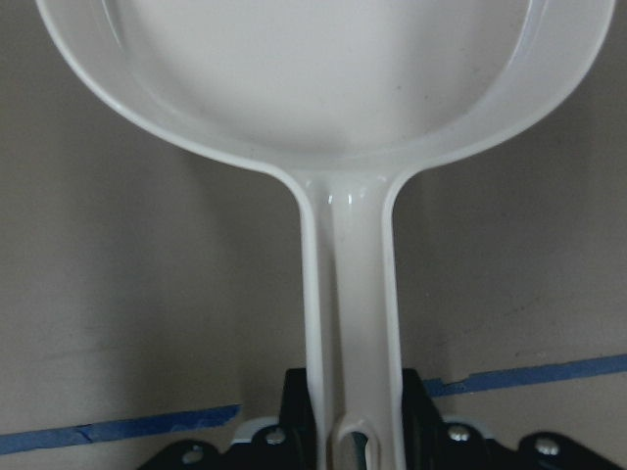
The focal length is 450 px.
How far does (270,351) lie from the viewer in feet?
0.803

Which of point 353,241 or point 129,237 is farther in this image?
point 129,237

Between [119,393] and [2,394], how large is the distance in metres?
0.059

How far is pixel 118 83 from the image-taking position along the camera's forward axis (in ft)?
0.599

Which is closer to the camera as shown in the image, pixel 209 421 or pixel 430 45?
pixel 430 45

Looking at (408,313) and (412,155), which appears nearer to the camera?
(412,155)

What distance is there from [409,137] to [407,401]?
0.124m

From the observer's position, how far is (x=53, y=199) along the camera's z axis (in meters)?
0.235

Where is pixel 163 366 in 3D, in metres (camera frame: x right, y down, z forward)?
(-0.081, 0.069, 0.240)

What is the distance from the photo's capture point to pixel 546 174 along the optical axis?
0.258 m

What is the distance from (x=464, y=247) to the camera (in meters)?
0.254

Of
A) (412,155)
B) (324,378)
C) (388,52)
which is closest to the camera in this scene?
(324,378)

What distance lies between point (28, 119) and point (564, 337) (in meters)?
0.314

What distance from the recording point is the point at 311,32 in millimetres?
210

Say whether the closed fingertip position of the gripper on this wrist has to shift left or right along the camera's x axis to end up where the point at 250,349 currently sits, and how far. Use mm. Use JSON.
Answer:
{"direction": "left", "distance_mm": 48}

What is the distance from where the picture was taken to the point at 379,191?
150 mm

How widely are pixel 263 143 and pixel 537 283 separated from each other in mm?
172

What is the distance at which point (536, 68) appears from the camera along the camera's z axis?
0.194 metres

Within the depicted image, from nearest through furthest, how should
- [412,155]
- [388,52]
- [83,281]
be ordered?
1. [412,155]
2. [388,52]
3. [83,281]

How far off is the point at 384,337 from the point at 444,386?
13.5cm

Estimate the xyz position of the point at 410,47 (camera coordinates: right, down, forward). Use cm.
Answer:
(4.5, -9.0, 21.5)

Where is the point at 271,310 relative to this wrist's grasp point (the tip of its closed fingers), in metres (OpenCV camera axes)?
(-0.036, -0.018, 0.084)

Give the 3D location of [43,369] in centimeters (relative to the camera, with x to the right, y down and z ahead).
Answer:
(-14.1, 6.9, 23.5)

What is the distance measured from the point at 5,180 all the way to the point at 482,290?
26.1 cm

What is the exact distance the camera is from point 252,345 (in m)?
0.244

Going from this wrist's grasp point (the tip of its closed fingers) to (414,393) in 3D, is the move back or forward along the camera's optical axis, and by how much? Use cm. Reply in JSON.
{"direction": "back", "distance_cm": 2.2}

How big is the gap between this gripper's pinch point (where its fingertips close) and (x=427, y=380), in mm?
107
